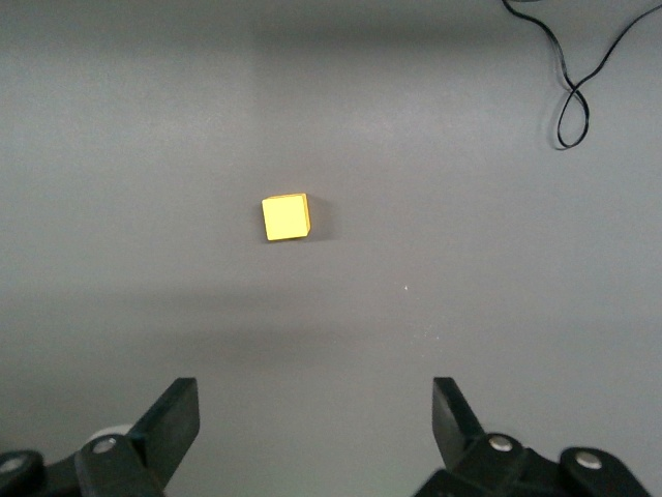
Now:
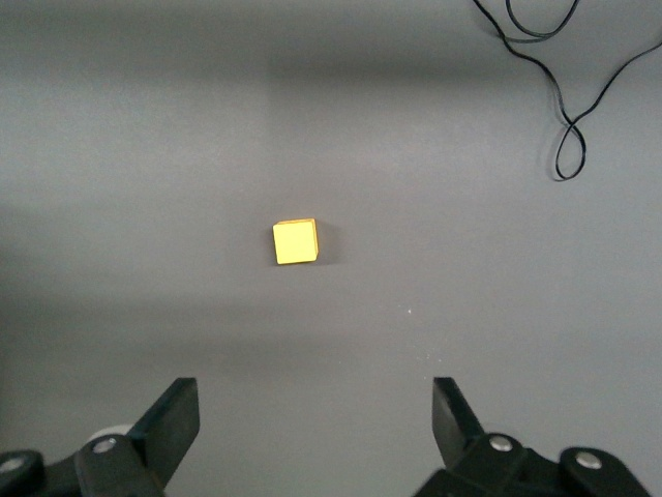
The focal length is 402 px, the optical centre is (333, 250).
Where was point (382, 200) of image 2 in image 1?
[375, 172]
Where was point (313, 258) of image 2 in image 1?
[305, 234]
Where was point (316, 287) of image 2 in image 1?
[308, 264]
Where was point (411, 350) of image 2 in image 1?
[408, 328]
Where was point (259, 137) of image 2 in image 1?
[246, 108]
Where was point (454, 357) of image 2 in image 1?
[452, 335]
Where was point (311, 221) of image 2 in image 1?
[302, 195]
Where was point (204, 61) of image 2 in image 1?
[186, 28]
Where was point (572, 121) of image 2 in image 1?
[575, 86]
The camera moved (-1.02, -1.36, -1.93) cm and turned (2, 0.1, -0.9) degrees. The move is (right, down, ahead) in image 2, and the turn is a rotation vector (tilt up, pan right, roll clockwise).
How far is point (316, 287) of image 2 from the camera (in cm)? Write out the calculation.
Match in image 1: (308, 264)
Lens distortion: small
Without the rotation = (308, 264) rotated by (-2, -0.1, 0.9) degrees = (307, 278)
Shift in x = 307 - 316 = -9 px, too small to triangulate
Depth ≈ 56.3 cm
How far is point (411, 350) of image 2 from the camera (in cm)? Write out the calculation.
Match in image 1: (408, 328)
Lens distortion: small
Without the rotation = (408, 328) rotated by (-2, -0.1, 0.9) degrees = (406, 344)
Shift in y = 344 - 350 = -6 px, too small to triangulate
Depth ≈ 57.6 cm
